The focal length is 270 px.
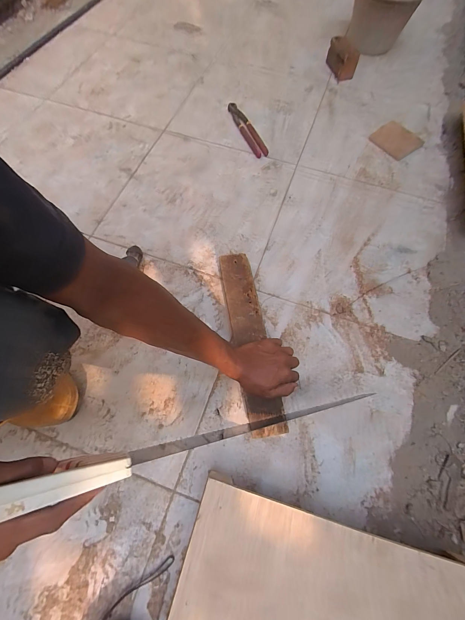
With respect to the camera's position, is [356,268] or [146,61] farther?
[146,61]

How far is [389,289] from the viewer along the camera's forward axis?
59.0cm

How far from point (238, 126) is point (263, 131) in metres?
0.075

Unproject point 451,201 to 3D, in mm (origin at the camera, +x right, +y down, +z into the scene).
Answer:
(561, -277, 686)

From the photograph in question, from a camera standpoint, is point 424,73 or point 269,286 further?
point 424,73

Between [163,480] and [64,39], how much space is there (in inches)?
57.88

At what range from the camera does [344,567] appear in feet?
1.163

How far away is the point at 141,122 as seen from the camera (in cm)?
81.2

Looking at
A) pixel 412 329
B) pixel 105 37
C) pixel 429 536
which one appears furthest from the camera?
pixel 105 37

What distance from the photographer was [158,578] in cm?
40.1

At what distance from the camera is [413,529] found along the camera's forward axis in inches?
16.81

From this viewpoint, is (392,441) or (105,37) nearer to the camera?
(392,441)

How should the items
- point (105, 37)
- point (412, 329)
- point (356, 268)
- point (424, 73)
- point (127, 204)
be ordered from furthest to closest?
1. point (105, 37)
2. point (424, 73)
3. point (127, 204)
4. point (356, 268)
5. point (412, 329)

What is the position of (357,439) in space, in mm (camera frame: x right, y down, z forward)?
(223, 231, 478)

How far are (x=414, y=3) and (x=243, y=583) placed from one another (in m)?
1.490

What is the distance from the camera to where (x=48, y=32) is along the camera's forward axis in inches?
41.21

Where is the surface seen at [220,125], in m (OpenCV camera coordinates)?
(-0.037, -0.559, 0.809)

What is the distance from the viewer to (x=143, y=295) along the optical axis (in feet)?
0.973

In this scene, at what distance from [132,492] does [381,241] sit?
725 mm

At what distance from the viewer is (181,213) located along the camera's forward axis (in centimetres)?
67.5

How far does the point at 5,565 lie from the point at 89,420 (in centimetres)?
22.0

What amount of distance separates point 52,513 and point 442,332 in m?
0.685

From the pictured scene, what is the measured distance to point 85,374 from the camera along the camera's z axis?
0.512 meters
